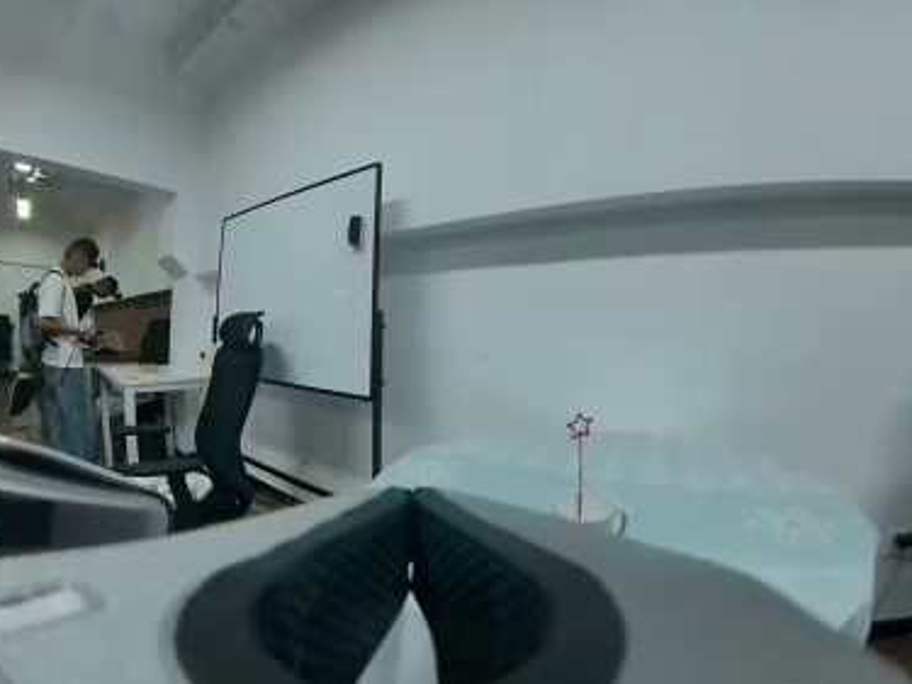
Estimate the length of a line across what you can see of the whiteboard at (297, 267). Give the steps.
Real span ~ 87.4 cm
Opposite edges: (293, 385), (301, 191)
Span in the image = sqrt((301 - 293)**2 + (385 - 191)**2) = 194 px
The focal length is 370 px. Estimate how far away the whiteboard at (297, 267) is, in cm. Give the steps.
Depth = focal length * real span / span in the image = 370 * 87.4 / 194 = 166.7 cm
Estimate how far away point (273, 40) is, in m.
2.27
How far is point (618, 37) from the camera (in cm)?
100.8
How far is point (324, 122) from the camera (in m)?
1.81
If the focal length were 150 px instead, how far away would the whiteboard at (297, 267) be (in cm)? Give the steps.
Depth = focal length * real span / span in the image = 150 * 87.4 / 194 = 67.6 cm
